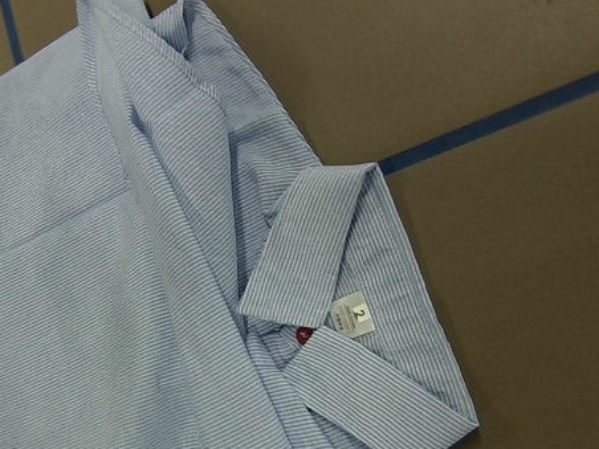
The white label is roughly 2.4 centimetres across.
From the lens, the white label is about 37.7 centimetres away.
